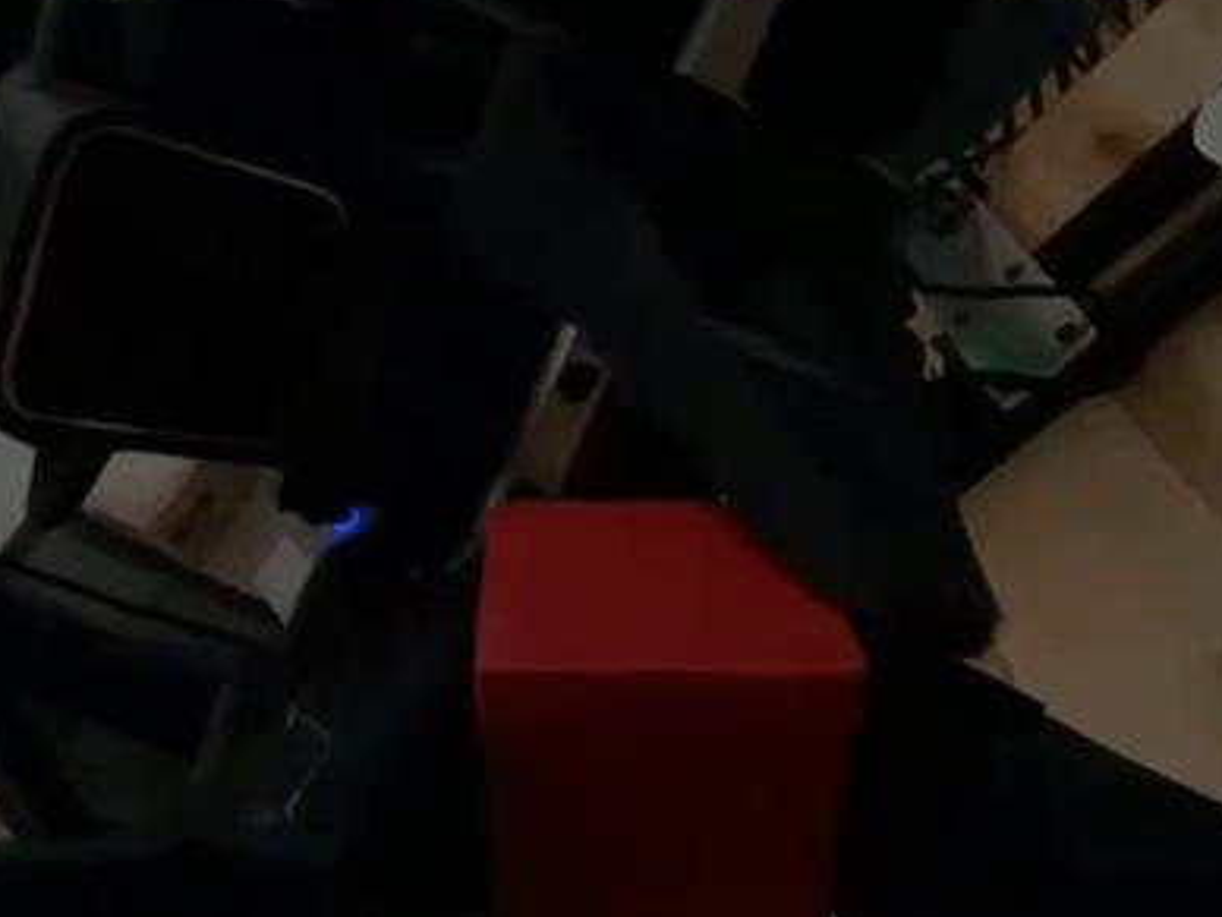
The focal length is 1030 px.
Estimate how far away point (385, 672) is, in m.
0.082
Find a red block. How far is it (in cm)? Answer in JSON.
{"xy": [662, 710], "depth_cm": 8.2}
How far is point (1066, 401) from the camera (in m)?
0.434
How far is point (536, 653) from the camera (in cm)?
8.2
